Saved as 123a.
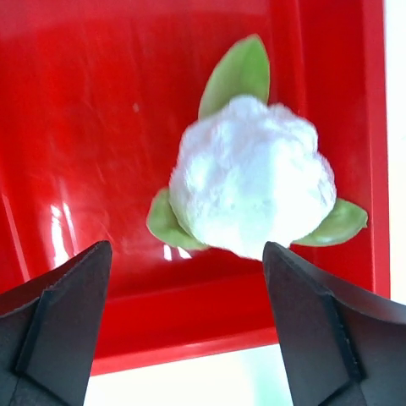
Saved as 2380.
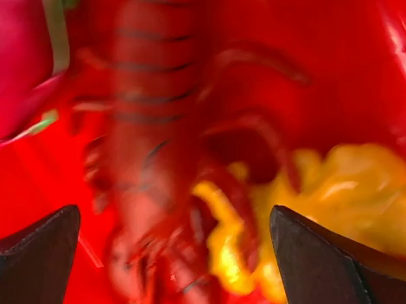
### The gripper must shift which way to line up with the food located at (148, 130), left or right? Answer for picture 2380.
left

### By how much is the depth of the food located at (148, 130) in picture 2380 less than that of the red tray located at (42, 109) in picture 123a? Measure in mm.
90mm

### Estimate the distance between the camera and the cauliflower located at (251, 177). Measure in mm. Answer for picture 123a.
~201mm

